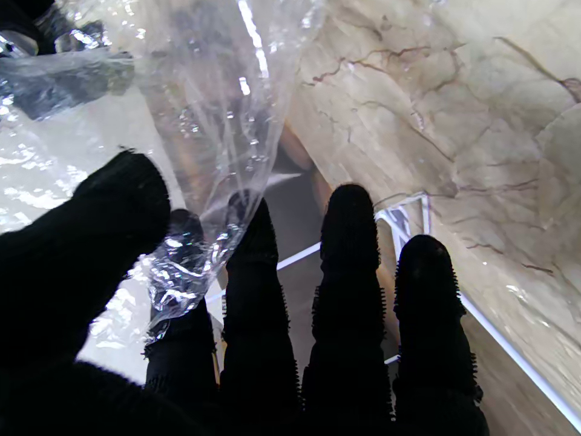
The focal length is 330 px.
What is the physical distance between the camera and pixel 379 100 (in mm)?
219

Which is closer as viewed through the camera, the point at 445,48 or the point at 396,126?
the point at 445,48

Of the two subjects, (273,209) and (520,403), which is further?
(273,209)

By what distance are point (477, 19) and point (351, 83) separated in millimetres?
135

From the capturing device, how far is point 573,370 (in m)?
0.163

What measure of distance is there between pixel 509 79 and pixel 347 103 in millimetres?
169

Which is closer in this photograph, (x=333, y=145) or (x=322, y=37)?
(x=322, y=37)

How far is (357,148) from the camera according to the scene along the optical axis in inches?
12.05

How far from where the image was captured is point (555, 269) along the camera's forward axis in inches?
5.49

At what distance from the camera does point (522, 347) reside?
0.655 feet

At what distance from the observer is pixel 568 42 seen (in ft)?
0.315

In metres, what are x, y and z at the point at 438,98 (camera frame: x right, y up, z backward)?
(0.069, 0.055, -0.159)

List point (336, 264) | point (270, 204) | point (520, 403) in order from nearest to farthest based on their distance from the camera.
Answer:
point (336, 264)
point (520, 403)
point (270, 204)

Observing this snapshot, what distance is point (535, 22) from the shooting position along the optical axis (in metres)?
0.102

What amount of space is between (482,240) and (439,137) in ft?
0.192

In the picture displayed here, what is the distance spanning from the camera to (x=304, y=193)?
54.4 centimetres

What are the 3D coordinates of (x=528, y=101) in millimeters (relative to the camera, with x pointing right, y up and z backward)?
(79, 39, -116)

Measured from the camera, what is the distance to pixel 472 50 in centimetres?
12.8

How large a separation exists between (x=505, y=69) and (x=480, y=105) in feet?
0.063

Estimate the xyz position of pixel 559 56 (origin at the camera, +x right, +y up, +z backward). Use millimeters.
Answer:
(77, 46, -100)

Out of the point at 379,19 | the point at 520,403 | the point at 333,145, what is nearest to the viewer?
the point at 379,19

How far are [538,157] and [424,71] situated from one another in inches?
2.56

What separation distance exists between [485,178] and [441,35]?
6.4 cm
